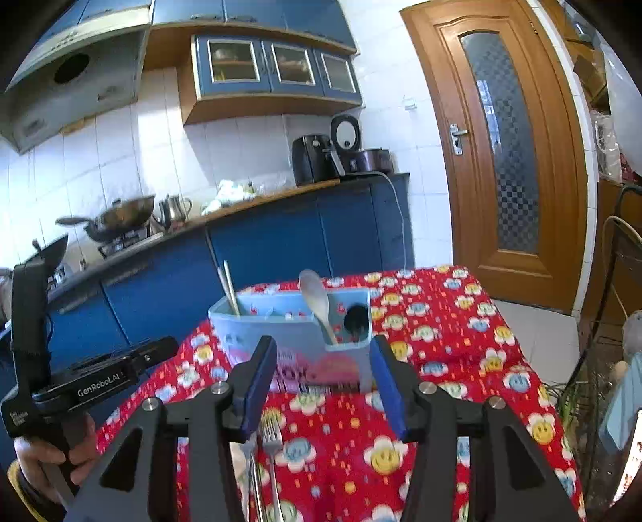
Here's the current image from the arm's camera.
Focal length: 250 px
Input: Which sits in front relative to the camera, the red flowered tablecloth located at (481, 383) or the spot at (458, 209)? Answer in a sentence.
Output: The red flowered tablecloth located at (481, 383) is in front.
Input: Tell me how far it is between the spot at (458, 209) and the red flowered tablecloth located at (481, 383). Answer in a sentence.
Output: I'd say 1.283 m.
Input: I'm wondering how far the spot at (452, 129) is from the spot at (290, 383). Tell me briefly.
Output: Roughly 1.422 m.
Input: Is the spot at (331, 159) nearer than 0.5 m to the camera or not? Return a boolean.
Output: False
Input: Give me the depth of the spot at (463, 468). Answer in a sentence.
Output: The spot at (463, 468) sits about 0.136 m away.
Input: How much distance separates the camera from the spot at (443, 370)? Answer in a sentence.
Output: That's 0.273 m.
